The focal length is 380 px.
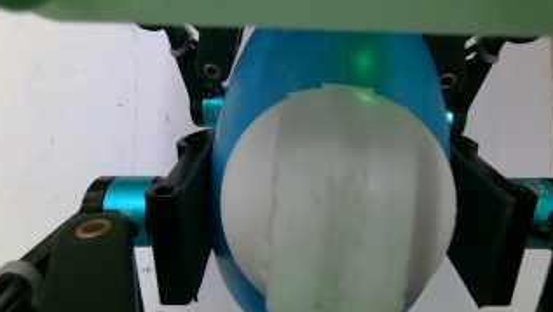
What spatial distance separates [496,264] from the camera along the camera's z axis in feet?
0.251

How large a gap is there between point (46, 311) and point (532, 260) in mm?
288

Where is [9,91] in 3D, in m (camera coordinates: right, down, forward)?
(-0.211, -0.051, 0.304)

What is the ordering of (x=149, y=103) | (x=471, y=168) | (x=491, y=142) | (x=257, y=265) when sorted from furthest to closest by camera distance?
(x=149, y=103), (x=491, y=142), (x=471, y=168), (x=257, y=265)

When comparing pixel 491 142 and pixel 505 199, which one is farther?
pixel 491 142

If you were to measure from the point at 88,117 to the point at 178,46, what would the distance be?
21.3 cm

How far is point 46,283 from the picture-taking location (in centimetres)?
6.0

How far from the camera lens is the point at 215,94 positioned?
12.3 centimetres

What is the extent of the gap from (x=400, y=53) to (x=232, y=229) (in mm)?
46

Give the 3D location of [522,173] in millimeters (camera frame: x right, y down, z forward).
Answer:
(169, 12, 253)

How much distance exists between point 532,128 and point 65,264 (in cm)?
28.7

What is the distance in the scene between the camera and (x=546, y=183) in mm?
84

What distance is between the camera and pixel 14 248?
297mm

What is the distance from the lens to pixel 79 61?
29.8 centimetres

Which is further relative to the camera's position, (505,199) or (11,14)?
(11,14)

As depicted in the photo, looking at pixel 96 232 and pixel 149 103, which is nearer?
pixel 96 232

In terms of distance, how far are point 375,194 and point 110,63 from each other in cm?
28.9

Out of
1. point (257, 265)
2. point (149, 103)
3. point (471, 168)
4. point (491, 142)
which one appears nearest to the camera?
point (257, 265)

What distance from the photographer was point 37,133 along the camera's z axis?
0.299 m

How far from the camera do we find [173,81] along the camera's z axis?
0.287 metres

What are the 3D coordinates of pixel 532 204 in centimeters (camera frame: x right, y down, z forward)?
(5.0, 1.0, 7.2)

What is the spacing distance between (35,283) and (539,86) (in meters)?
0.301

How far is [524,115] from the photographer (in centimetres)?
25.5
